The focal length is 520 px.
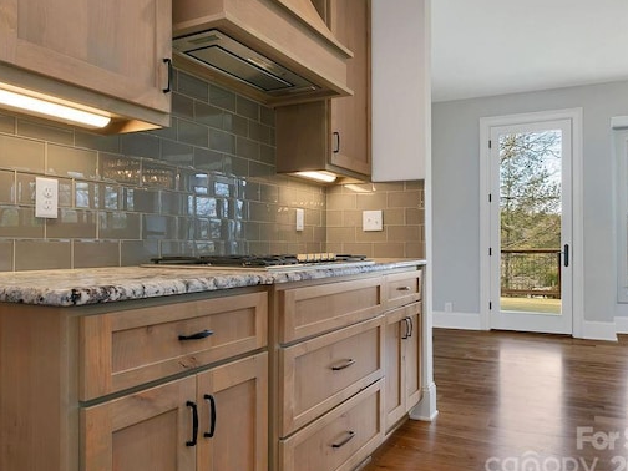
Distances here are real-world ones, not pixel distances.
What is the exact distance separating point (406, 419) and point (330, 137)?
159 centimetres

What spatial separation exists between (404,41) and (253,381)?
2.26 m

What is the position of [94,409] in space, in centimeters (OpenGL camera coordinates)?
(-42, -33, -98)

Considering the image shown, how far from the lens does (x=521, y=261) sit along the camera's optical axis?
5.67m

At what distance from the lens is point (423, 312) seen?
9.63 ft

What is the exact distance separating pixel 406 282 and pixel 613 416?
4.92 ft

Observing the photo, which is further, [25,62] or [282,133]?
[282,133]

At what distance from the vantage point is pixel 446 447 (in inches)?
99.1

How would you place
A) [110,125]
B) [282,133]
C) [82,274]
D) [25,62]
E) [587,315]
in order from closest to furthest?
[25,62]
[82,274]
[110,125]
[282,133]
[587,315]

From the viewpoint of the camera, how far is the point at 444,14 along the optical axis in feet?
12.9

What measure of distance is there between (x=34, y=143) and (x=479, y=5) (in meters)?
3.33

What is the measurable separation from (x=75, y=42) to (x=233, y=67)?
2.63ft

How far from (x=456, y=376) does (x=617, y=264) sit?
3147 mm

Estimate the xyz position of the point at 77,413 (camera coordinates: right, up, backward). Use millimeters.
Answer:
(-438, -329, -959)

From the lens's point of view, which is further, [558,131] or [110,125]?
[558,131]

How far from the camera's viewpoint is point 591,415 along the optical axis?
2984 mm

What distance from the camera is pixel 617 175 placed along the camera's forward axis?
580 cm

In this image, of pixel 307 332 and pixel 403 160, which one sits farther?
pixel 403 160

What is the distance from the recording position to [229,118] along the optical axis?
2337mm

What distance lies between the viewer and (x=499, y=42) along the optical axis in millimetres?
4447

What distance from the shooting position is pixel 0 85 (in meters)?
1.21

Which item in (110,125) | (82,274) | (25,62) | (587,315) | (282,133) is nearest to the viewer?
(25,62)

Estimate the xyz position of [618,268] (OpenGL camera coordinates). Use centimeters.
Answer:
(338, -37, -583)
